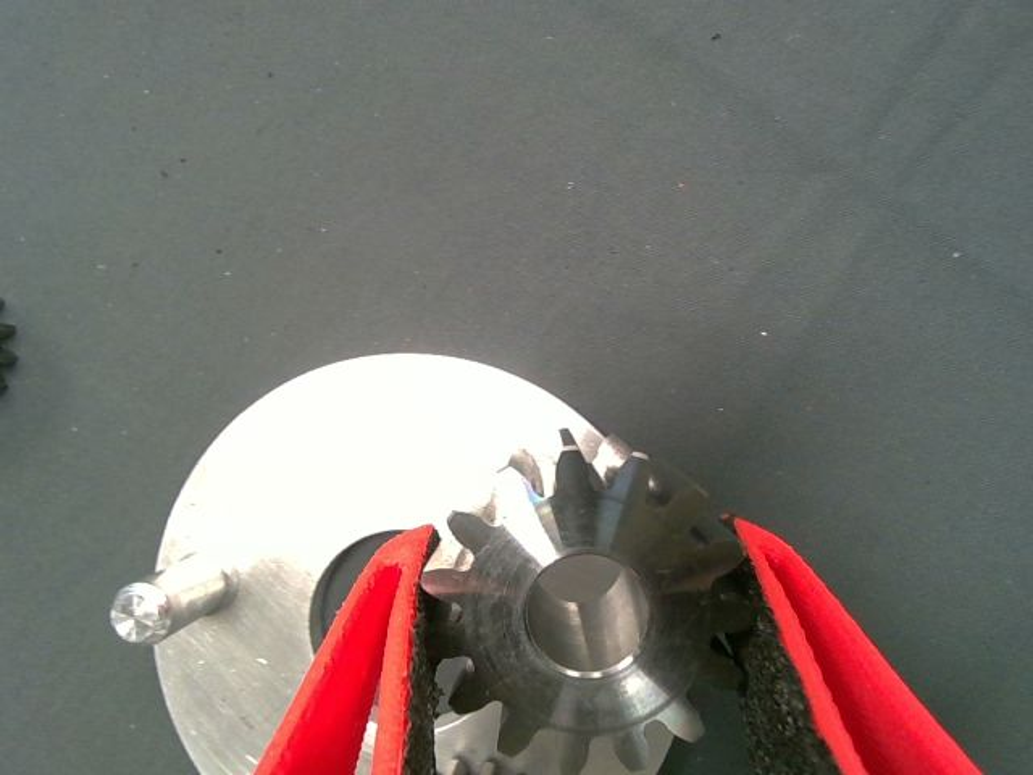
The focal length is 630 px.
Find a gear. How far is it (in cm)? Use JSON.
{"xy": [589, 609], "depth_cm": 7.6}
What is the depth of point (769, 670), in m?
0.07
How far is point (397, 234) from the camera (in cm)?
15.7
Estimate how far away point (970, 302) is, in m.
0.14
